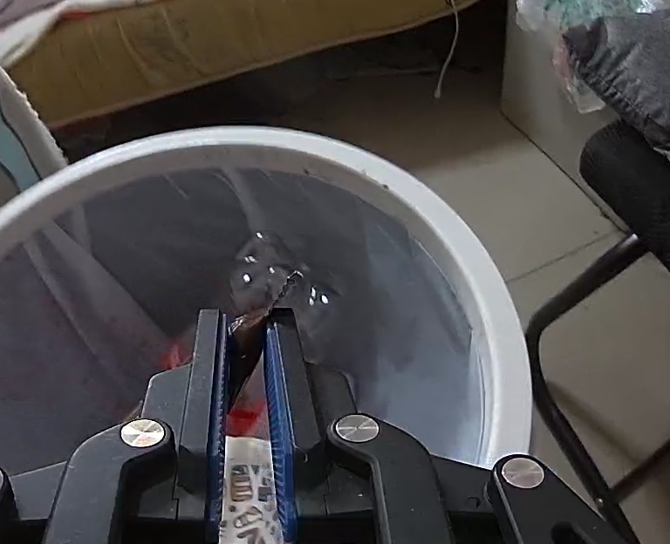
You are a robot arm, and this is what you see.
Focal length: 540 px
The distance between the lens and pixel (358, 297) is 245 millimeters.
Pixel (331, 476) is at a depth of 80 millimeters.
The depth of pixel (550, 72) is 809 millimeters.
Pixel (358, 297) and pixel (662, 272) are 740 millimeters apart.
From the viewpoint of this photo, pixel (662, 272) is 763 millimeters away.
